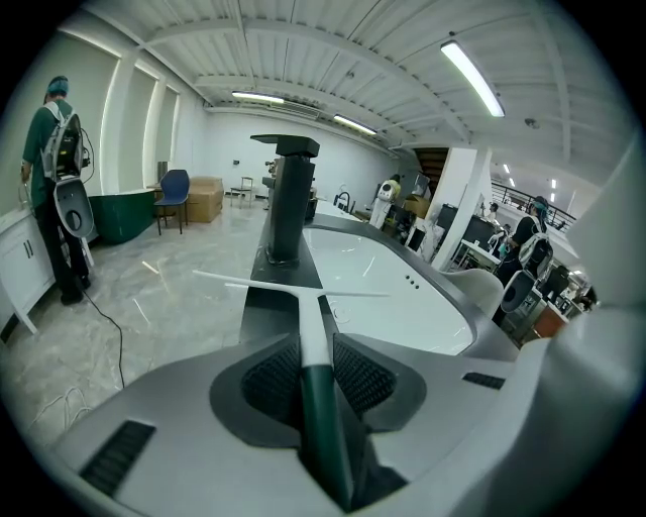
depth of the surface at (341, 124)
roughly 4.198 metres
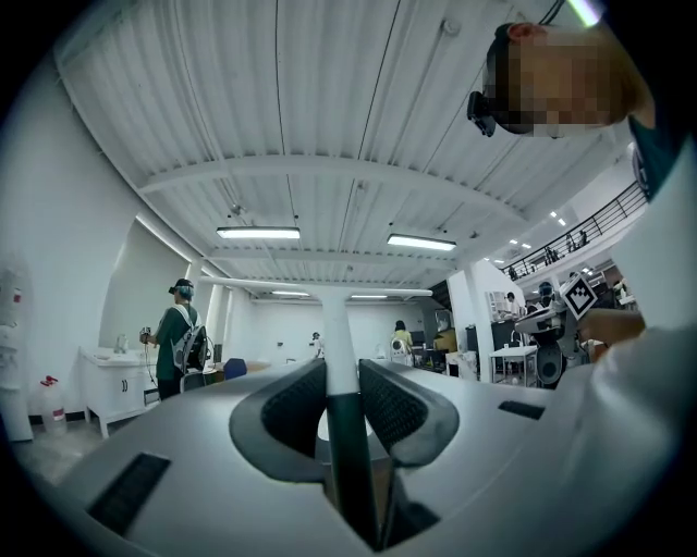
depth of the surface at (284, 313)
roughly 6.000 metres
